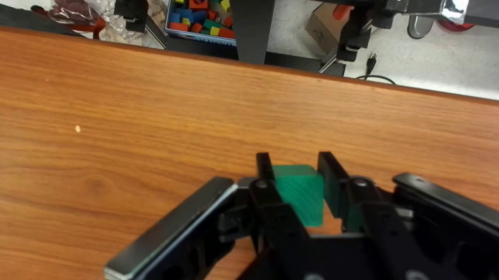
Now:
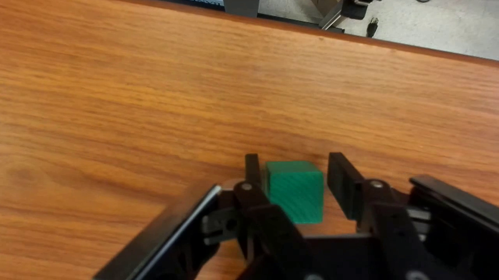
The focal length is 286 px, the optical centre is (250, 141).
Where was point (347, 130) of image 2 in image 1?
[342, 147]
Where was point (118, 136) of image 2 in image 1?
[168, 154]
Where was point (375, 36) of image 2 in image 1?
[373, 71]
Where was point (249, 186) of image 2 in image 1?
on the gripper
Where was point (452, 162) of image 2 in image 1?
[425, 172]
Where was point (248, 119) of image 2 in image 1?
[266, 140]
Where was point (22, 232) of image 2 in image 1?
[92, 229]
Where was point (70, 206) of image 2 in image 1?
[130, 208]
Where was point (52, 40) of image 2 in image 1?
[124, 85]
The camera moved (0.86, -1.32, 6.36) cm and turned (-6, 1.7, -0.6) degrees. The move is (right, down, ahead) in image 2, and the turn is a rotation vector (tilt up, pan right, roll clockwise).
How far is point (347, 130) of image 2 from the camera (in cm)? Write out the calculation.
In image 1: (342, 147)
Lens distortion: small
Without the rotation = (342, 147) rotated by (6, -1.7, 0.6) degrees = (333, 118)
Disparity in x = 333 - 347 = -14 px
Pixels from centre = 333 - 250 = 83 px
Depth = (focal length × move right - pixels from centre × move ahead) / disparity = (286 × 0.86 - 83 × 6.36) / (-14) = (245.96 - 527.88) / (-14) = -281.92 / (-14) = 20.1 cm
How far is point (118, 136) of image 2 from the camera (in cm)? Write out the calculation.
In image 1: (168, 154)
Lens distortion: small
Without the rotation = (168, 154) rotated by (6, -1.7, 0.6) degrees = (159, 123)
Disparity in x = 159 - 118 = 41 px
Pixels from centre = 159 - 250 = -91 px
Depth = (focal length × move right - pixels from centre × move ahead) / disparity = (286 × 0.86 - (-91) × 6.36) / 41 = (245.96 - (-578.76)) / 41 = 824.72 / 41 = 20.1 cm
